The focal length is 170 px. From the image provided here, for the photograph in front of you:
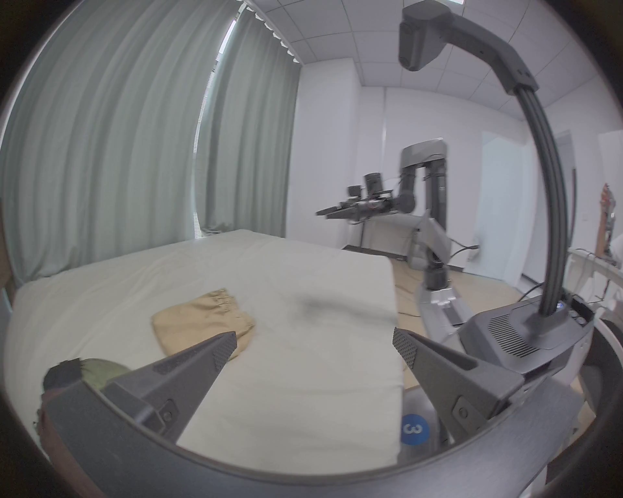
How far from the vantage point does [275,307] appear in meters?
0.532

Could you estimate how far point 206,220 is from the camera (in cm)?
134.7

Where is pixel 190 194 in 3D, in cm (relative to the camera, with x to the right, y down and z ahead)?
(-94.7, -43.5, 111.1)

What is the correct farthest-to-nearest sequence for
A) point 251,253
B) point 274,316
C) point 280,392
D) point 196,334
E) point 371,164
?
point 371,164 > point 251,253 > point 274,316 > point 196,334 > point 280,392

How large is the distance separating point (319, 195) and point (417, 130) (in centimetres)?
201.1

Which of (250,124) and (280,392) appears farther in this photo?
(250,124)

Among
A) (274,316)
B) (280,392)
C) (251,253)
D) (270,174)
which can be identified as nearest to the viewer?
(280,392)

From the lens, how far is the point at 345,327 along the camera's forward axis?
471 mm

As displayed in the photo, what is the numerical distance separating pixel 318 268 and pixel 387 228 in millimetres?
2138

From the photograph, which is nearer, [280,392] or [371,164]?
[280,392]

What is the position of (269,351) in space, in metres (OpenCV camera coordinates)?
(-0.101, 0.247, 0.362)

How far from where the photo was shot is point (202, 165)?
1.123m

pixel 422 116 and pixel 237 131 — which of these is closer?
pixel 237 131

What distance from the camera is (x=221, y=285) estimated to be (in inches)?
23.90

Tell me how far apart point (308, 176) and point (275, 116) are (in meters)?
0.887

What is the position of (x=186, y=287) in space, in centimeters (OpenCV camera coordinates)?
(-48.4, 14.6, 55.1)

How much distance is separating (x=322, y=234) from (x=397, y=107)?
8.240 ft

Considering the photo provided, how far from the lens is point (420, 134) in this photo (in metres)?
2.089

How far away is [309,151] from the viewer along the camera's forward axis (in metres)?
2.083

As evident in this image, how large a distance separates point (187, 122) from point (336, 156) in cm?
169.9

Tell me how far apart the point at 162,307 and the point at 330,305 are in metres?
0.570

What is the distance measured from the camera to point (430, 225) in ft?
1.254

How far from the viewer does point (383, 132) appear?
7.486 ft
